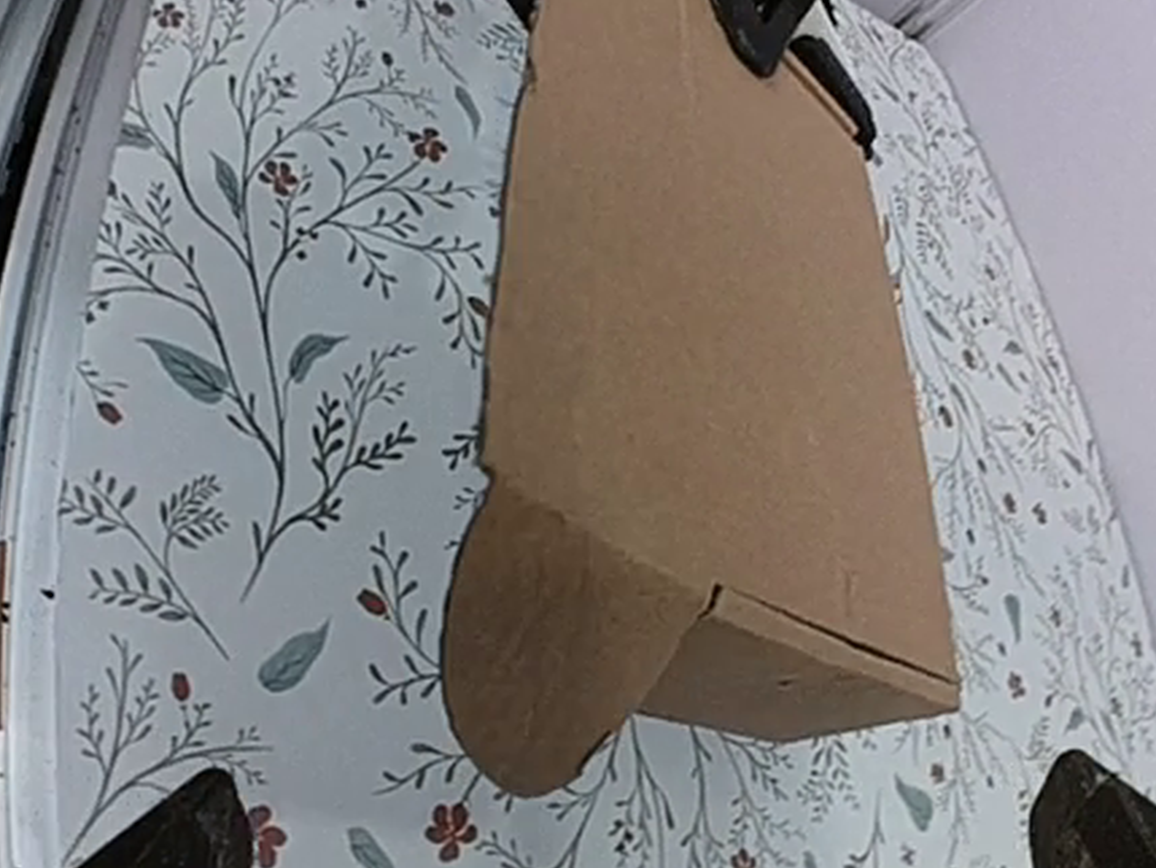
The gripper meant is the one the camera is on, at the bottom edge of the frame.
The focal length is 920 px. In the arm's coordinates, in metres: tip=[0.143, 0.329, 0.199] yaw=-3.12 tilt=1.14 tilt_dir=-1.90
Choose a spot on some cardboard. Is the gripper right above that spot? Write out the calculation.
Cardboard: pixel (699, 545)
Spot straight below the gripper: (240, 842)
Gap right in the image ≈ 0.019 m
Gap up in the image ≈ 0.042 m
Image right, in the arm's axes = (cos(yaw), sin(yaw)) = (cos(-3.12), sin(-3.12)) = (-1.000, -0.022)
Image up, in the arm's axes = (-sin(yaw), cos(yaw)) = (0.022, -1.000)
Move = gap right × image right + gap up × image up = 0.019 × (-1.000, -0.022) + 0.042 × (0.022, -1.000) = (-0.018, -0.042) m
Goal = tip + move = (0.143, 0.329) + (-0.018, -0.042) = (0.125, 0.287) m
Distance to move = √((-0.018)² + (-0.042)²) = 0.046 m
Lined up (within 0.02 m)? 0.046 ≥ 0.02, so no
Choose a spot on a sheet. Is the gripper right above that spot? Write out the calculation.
Sheet: pixel (276, 481)
Spot straight below the gripper: (240, 842)
Gap right in the image ≈ -0.003 m
Gap up in the image ≈ 0.116 m
Image right, in the arm's axes = (cos(yaw), sin(yaw)) = (cos(-3.12), sin(-3.12)) = (-1.000, -0.022)
Image up, in the arm's axes = (-sin(yaw), cos(yaw)) = (0.022, -1.000)
Move = gap right × image right + gap up × image up = -0.003 × (-1.000, -0.022) + 0.116 × (0.022, -1.000) = (0.006, -0.116) m
Goal = tip + move = (0.143, 0.329) + (0.006, -0.116) = (0.149, 0.213) m
Distance to move = √(0.006² + (-0.116)²) = 0.116 m
Lined up (within 0.02 m)? 0.116 ≥ 0.02, so no
